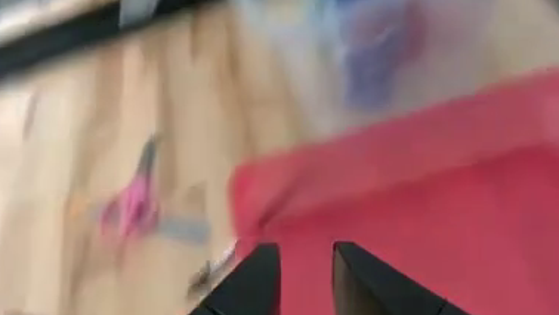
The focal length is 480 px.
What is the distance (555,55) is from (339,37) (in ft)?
0.738

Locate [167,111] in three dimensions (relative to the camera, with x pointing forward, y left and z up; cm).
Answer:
(51.5, 12.1, 4.9)

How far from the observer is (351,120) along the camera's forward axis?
1.394 feet

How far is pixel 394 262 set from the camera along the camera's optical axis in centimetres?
34.8

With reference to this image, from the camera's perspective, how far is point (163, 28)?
0.612m

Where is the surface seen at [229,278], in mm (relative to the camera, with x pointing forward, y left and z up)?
(83, 9, -21)

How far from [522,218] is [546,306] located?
65 mm

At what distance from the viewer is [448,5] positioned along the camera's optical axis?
1.071ft

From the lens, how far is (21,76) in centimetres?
63.6

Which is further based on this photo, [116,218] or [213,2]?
[213,2]

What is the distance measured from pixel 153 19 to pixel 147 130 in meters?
0.194

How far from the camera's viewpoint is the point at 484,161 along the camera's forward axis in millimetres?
379

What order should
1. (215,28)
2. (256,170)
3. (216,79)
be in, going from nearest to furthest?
(256,170) < (216,79) < (215,28)

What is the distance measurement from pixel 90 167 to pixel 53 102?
142 millimetres

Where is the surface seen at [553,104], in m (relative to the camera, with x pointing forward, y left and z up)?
(0.345, -0.193, 0.037)

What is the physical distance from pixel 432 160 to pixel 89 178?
1.091 ft

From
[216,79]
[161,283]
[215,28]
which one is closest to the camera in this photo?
[161,283]

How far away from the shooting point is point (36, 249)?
0.444m

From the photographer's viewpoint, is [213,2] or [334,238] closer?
[334,238]

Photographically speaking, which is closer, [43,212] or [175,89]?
[43,212]

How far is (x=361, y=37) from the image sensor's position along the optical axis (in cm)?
33.1

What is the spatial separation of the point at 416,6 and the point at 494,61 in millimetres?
161

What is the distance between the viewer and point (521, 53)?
0.437 meters
